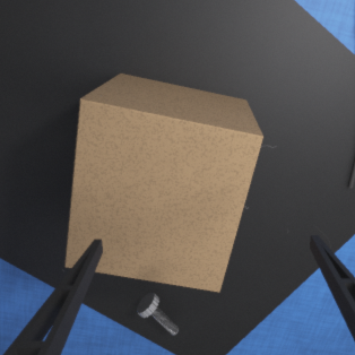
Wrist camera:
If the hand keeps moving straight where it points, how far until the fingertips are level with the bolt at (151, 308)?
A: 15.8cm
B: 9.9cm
A
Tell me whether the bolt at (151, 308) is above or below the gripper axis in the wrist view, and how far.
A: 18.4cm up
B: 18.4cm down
B
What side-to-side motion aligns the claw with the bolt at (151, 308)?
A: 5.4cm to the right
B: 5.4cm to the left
B
